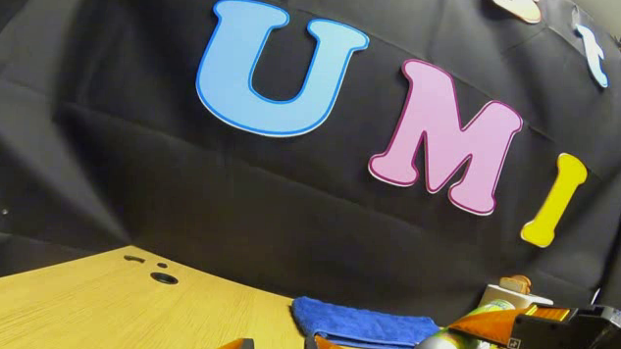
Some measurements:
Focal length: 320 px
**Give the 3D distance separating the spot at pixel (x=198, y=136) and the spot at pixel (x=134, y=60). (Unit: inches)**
approx. 10.2 in

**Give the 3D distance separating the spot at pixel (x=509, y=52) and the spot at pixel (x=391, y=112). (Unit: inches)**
approx. 19.9 in

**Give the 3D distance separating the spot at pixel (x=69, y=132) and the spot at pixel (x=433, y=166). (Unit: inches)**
approx. 32.9 in

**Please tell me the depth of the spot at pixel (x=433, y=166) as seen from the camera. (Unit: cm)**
approx. 69.8 cm

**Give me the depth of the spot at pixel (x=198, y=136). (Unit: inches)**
approx. 25.1 in

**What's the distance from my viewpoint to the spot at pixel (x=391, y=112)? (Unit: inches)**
approx. 27.2 in

